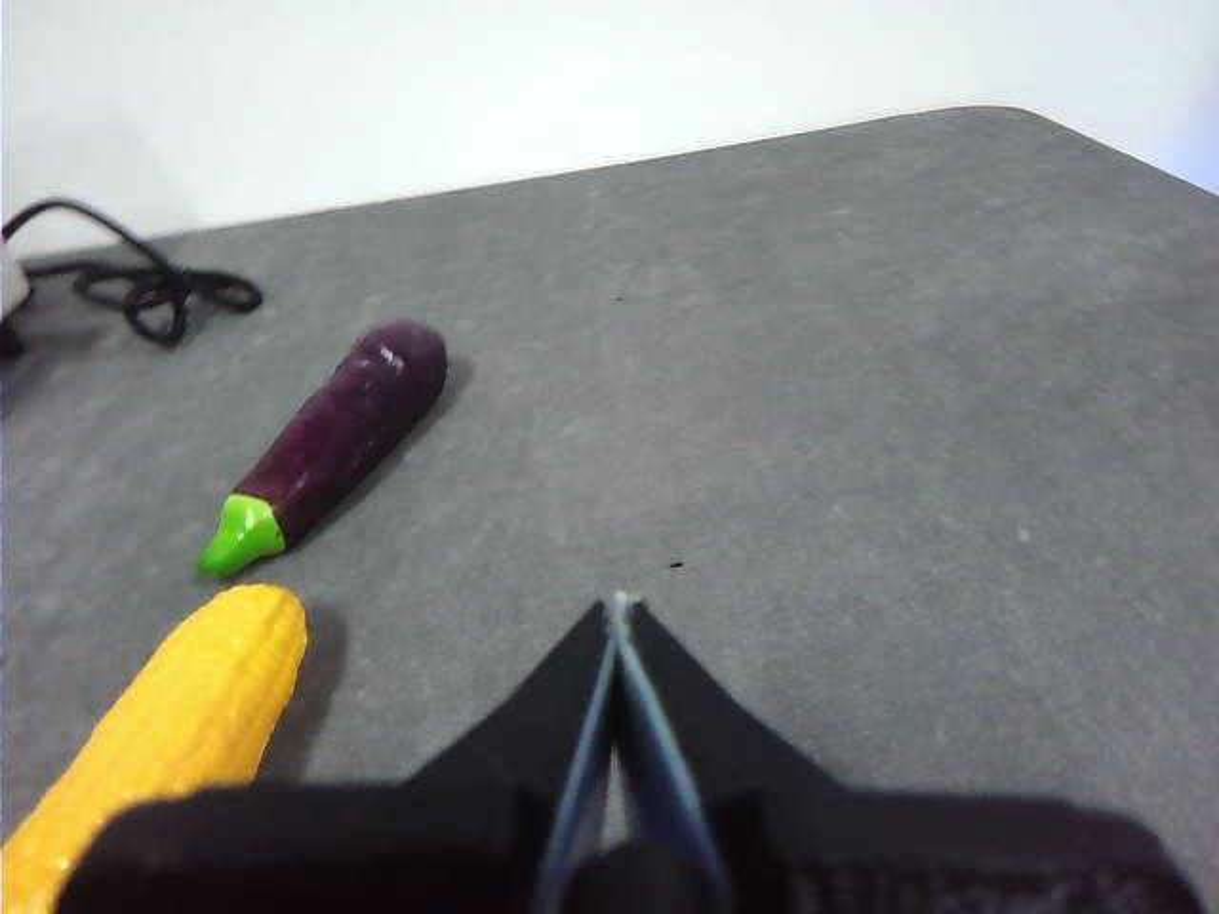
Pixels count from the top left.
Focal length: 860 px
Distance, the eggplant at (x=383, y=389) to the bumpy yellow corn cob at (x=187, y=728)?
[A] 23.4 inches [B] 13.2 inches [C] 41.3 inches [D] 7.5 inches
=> D
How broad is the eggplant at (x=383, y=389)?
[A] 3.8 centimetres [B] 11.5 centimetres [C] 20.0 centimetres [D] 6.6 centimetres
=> A
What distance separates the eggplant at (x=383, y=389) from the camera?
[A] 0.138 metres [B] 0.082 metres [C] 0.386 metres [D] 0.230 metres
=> C
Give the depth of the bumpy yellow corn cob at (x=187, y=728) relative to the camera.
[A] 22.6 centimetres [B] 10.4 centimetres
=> A
